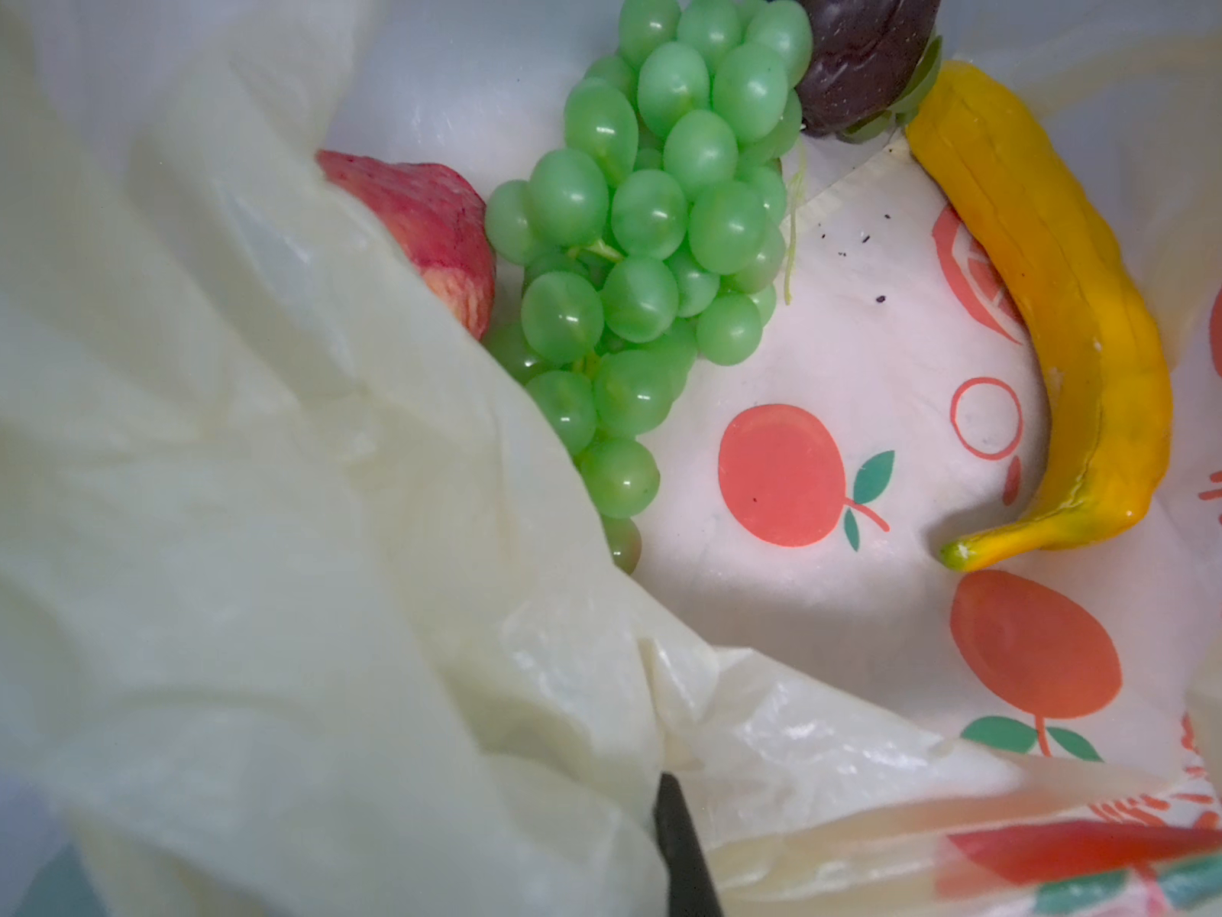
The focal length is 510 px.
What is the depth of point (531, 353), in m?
0.126
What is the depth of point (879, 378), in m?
0.175
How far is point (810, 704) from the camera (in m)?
0.086
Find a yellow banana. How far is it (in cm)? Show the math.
Pixel: (1078, 318)
Opposite edges: (1026, 107), (1062, 549)
Size in pixels = sqrt((1062 - 1026)**2 + (549 - 107)**2) = 443 px
Actual size ~ 13.7 cm
Distance from the camera = focal length * actual size / size in pixels = 510 * 13.7 / 443 = 15.8 cm
